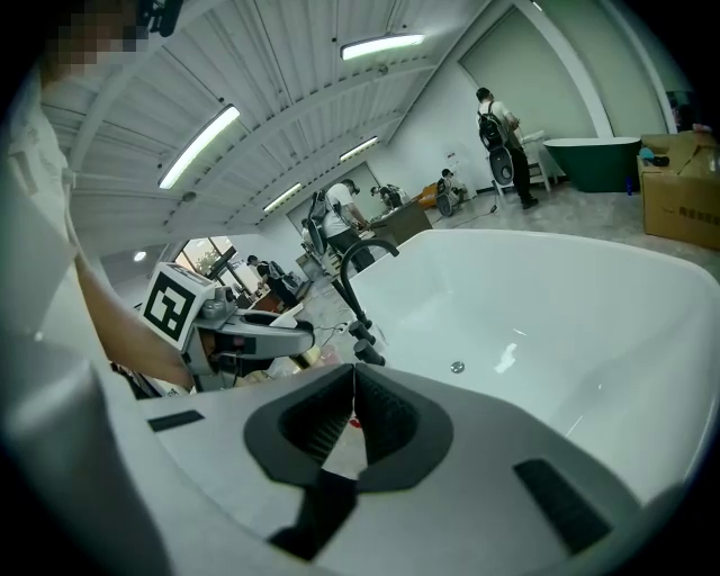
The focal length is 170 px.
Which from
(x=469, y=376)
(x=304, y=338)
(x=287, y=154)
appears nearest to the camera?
(x=304, y=338)

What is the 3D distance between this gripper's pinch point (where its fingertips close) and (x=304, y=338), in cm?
9.4

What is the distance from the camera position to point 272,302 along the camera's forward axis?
11.608 ft

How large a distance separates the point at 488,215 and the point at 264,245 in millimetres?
5351

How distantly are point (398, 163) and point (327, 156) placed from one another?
7.125 ft

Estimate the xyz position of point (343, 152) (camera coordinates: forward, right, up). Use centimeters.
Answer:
(401.6, -44.1, 364.1)

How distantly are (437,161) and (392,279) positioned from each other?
4166mm

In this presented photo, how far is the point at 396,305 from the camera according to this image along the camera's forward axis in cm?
120.4

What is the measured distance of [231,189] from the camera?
2.655 m

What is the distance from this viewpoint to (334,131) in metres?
2.998

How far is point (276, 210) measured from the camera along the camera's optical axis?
175.44 inches

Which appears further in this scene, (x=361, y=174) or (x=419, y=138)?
(x=361, y=174)

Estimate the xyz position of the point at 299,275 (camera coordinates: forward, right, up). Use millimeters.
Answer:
(4861, -1765, 262)

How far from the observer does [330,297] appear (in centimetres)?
304.7

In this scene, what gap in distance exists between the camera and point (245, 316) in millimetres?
201

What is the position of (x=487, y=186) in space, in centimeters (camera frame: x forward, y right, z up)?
(270.6, 261.1, 199.7)

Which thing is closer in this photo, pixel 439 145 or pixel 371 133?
pixel 439 145

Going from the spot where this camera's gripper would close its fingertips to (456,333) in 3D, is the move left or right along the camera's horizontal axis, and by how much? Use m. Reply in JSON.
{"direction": "right", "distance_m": 0.551}

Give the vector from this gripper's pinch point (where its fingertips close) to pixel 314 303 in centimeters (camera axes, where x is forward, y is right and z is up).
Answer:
(322.6, -89.9, -33.3)

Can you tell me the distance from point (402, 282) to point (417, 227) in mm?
942

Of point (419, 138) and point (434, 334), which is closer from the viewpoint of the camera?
point (434, 334)

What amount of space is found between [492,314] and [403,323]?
591 millimetres

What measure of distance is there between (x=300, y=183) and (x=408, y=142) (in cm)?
325.8

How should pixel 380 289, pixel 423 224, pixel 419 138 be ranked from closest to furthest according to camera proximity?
pixel 380 289 < pixel 423 224 < pixel 419 138

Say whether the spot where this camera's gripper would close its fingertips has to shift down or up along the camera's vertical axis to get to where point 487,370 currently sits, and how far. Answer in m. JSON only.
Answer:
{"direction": "down", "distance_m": 0.330}

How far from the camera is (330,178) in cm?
443.9

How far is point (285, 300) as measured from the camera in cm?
366.7
